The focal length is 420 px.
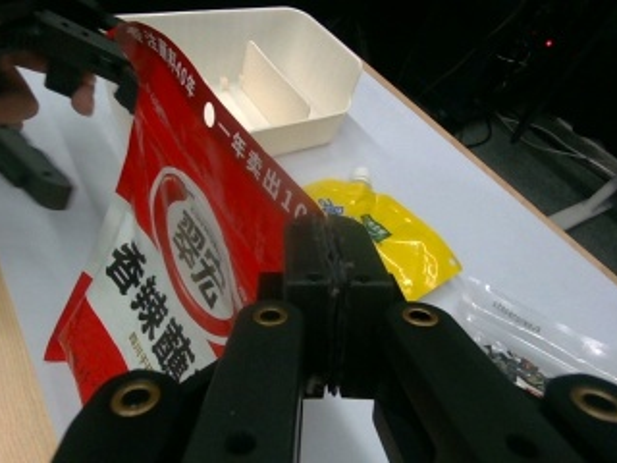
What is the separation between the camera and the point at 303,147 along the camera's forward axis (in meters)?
0.444

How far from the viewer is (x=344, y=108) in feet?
1.478

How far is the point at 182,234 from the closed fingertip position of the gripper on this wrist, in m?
0.076

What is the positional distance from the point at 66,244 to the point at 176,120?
212 millimetres

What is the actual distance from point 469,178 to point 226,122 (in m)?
0.436

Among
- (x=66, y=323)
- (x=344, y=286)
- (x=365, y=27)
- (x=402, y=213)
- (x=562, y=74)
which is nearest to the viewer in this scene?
(x=344, y=286)

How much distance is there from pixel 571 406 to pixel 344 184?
1.212ft

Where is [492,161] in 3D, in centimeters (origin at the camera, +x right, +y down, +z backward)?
(73.9, -28.4, -174.2)

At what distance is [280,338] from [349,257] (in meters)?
0.026

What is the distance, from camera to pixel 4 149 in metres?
0.168

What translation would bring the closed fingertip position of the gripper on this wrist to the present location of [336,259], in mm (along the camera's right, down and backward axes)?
(5, -1, 29)

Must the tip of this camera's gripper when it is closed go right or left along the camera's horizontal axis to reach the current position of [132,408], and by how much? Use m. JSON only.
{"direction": "left", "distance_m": 0.023}

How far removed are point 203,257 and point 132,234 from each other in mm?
61

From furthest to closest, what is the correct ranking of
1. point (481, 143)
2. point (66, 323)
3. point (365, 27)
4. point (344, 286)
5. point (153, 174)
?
point (481, 143)
point (365, 27)
point (66, 323)
point (153, 174)
point (344, 286)

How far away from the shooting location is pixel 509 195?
19.85 inches

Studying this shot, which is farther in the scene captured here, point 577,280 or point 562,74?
point 562,74

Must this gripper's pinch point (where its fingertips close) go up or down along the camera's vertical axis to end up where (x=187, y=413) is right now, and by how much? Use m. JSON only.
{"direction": "down", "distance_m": 0.018}

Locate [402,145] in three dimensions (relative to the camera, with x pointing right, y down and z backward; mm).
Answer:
(112, -103, -514)

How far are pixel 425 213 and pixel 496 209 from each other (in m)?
0.094

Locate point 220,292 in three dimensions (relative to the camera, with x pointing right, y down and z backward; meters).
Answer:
(-0.031, 0.022, -0.148)

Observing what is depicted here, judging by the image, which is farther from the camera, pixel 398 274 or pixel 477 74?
pixel 477 74

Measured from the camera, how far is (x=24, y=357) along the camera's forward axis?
27.0cm

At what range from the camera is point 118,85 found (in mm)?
229

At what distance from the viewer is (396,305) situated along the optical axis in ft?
0.246

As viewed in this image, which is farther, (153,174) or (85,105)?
(85,105)

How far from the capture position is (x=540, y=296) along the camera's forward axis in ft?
1.345

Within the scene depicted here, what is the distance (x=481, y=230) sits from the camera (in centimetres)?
45.0
